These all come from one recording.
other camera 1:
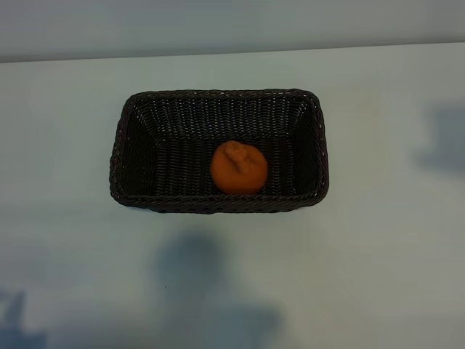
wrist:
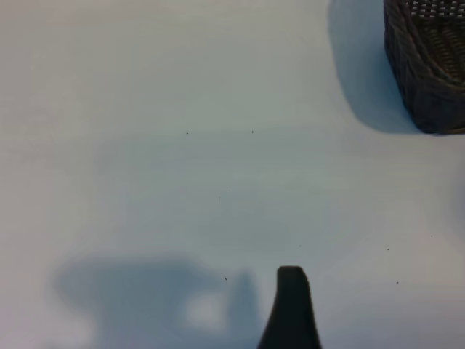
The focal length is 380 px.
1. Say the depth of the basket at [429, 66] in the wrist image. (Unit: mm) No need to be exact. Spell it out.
two hundred seventy-two millimetres
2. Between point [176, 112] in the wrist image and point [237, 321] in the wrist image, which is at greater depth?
point [176, 112] in the wrist image
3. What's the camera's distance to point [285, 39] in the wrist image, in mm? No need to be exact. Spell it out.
three hundred sixty-eight millimetres
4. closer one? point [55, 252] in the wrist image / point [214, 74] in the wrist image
point [55, 252] in the wrist image
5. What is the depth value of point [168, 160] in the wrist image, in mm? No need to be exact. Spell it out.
three hundred millimetres
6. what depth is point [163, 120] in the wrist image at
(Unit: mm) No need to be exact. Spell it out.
three hundred nineteen millimetres
